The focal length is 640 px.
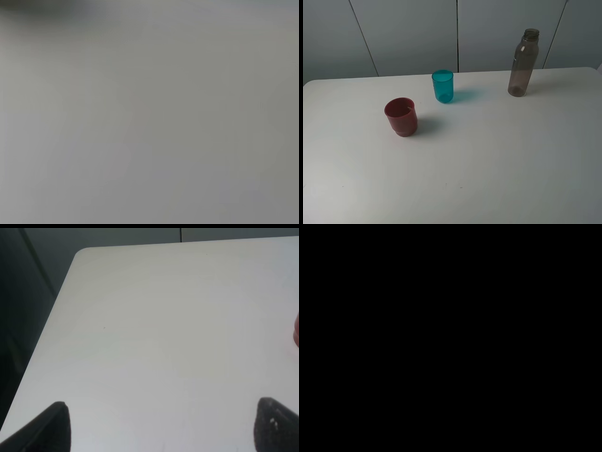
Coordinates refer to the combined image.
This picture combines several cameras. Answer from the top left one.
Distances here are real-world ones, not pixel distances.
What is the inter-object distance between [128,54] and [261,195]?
0.158 meters

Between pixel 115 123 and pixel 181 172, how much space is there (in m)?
0.063

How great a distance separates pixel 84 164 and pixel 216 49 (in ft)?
0.468

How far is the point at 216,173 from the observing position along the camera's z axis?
45.0cm

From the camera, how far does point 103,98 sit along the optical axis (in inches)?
19.25

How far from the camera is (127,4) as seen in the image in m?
0.541

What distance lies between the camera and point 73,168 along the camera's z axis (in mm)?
457

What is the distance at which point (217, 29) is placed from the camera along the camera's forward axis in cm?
52.4

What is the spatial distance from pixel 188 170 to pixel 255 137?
0.056m

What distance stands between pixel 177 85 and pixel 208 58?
0.036 m

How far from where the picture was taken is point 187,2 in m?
0.541

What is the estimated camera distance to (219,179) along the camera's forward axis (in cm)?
44.7

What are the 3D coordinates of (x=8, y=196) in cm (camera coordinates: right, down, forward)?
(-9.4, 5.6, 44.8)

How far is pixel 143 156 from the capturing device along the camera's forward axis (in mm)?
460

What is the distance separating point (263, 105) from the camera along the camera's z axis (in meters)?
0.480

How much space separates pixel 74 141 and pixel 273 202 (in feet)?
0.485

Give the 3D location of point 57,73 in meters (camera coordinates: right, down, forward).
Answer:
(-0.070, -0.030, 0.503)

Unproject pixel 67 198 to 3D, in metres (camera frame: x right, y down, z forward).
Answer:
(-0.055, 0.058, 0.445)
